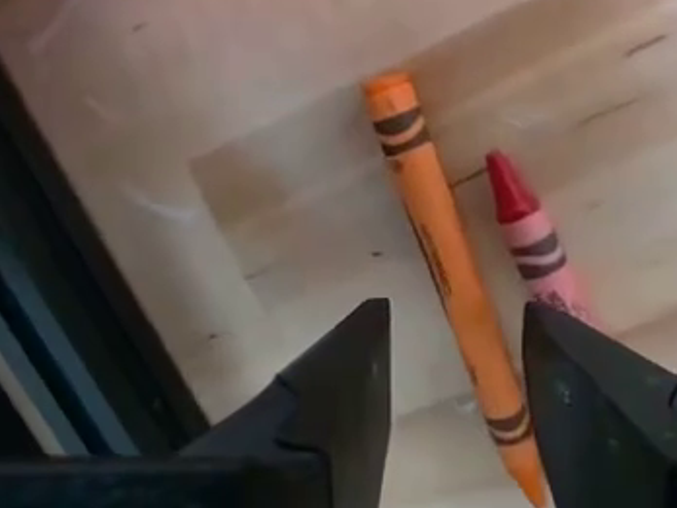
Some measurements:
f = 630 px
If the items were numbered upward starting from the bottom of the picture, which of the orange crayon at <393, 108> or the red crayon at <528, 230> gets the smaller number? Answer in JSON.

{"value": "the red crayon"}

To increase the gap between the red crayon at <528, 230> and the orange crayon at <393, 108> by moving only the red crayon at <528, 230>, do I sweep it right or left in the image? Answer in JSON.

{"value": "right"}

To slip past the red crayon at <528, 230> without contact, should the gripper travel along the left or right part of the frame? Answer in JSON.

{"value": "left"}

